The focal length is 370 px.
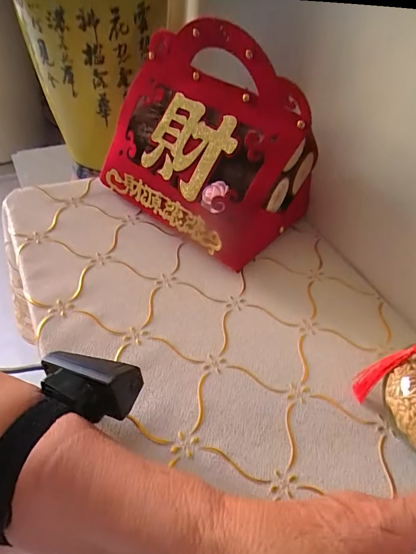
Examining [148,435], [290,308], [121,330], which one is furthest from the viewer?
[290,308]

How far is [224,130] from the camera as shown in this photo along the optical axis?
368mm

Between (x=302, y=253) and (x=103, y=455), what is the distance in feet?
1.029

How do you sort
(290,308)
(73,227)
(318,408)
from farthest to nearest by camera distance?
(73,227)
(290,308)
(318,408)

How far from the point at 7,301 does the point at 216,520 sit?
180.8 cm

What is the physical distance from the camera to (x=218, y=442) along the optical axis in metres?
0.284

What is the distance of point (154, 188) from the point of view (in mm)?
410

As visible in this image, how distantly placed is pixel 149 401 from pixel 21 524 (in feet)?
0.388

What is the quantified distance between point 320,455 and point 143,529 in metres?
0.153

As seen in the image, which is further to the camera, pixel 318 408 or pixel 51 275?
pixel 51 275

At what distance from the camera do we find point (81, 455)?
0.678ft

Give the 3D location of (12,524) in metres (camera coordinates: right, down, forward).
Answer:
(-0.104, 0.132, 0.200)

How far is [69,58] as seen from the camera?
0.492m

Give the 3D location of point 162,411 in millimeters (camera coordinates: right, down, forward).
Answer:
(-36, 106, 295)

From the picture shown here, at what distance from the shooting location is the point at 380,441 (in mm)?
299

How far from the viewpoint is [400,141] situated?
0.533m

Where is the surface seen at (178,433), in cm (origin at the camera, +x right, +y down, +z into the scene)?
(-2.2, 11.9, 28.5)

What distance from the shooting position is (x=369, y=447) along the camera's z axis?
0.966 ft

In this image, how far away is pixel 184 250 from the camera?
415 millimetres

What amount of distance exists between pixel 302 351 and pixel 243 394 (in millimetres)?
74

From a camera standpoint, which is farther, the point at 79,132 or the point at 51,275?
the point at 79,132

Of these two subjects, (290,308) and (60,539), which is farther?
(290,308)

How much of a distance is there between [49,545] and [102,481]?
0.046 m
